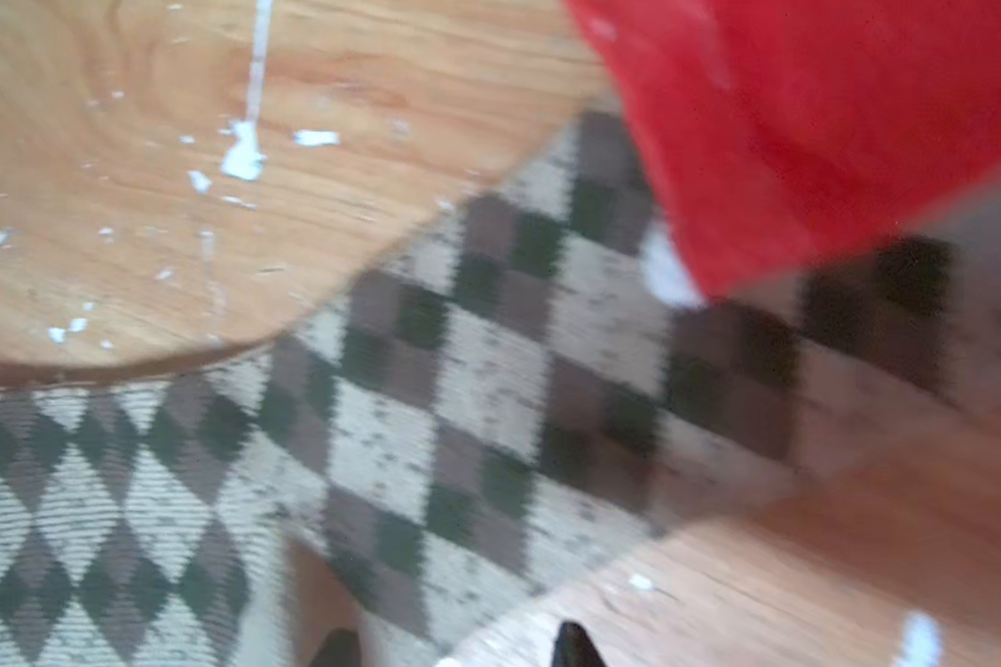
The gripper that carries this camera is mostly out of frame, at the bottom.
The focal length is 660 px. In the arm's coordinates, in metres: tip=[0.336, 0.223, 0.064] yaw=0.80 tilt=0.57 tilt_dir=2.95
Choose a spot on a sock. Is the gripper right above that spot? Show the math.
Sock: at (493, 421)
Going straight down, the gripper lands at: (539, 542)
Offset right in the image ≈ -0.010 m
Offset up in the image ≈ 0.023 m
Image right, in the arm's axes = (cos(yaw), sin(yaw)) = (cos(0.80), sin(0.80)) = (0.697, 0.717)
Image up, in the arm's axes = (-sin(yaw), cos(yaw)) = (-0.717, 0.697)
Move = offset right · image right + offset up · image up = -0.010 · (0.697, 0.717) + 0.023 · (-0.717, 0.697) = (-0.023, 0.009) m
Target = tip + move = (0.336, 0.223) + (-0.023, 0.009) = (0.313, 0.232) m
Length of the move = √((-0.023)² + 0.009²) = 0.025 m
Lined up (within 0.02 m)? 0.025 ≥ 0.02, so no
